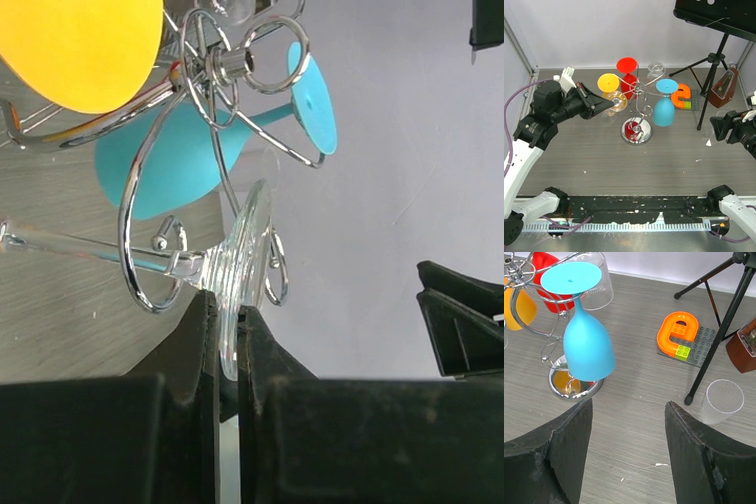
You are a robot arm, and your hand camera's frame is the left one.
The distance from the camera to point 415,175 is 744 millimetres.
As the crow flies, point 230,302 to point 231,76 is 124 millimetres.
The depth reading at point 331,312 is 861 millimetres.
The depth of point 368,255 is 806 millimetres.
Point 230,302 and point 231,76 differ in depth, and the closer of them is point 230,302.
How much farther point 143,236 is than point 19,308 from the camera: 178 millimetres.
